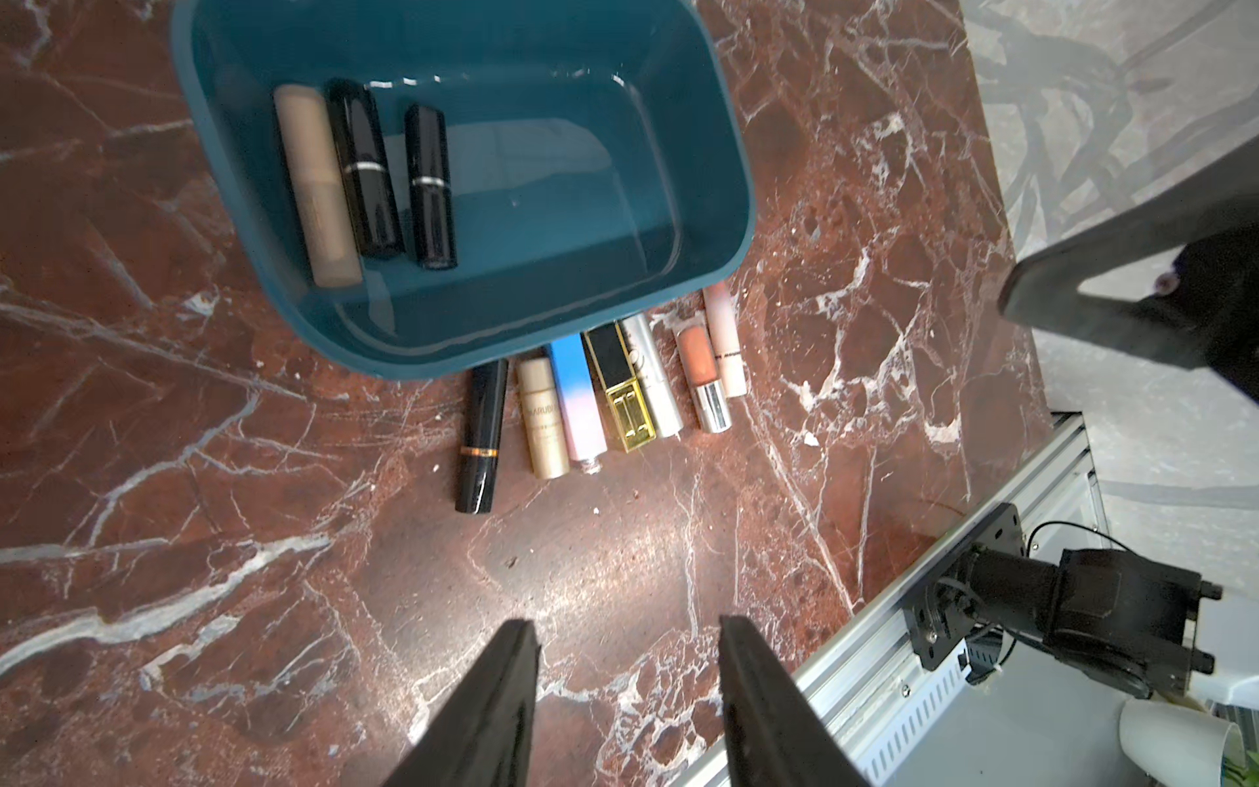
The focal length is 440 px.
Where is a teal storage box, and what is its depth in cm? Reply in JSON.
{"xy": [739, 224], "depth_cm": 27.0}
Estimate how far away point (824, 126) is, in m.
0.391
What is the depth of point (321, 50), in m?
0.205
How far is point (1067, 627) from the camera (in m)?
0.340
